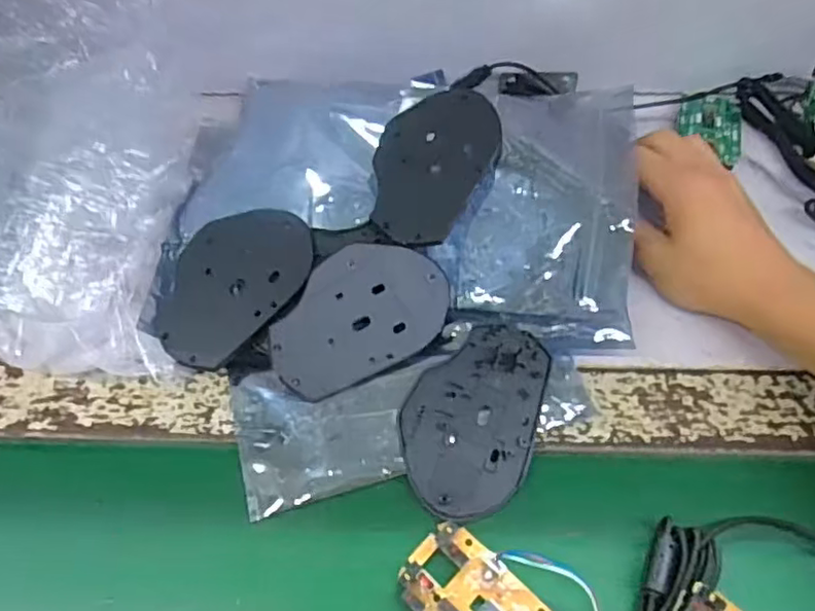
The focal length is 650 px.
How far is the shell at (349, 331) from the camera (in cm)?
38.2
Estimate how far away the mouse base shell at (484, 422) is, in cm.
36.5
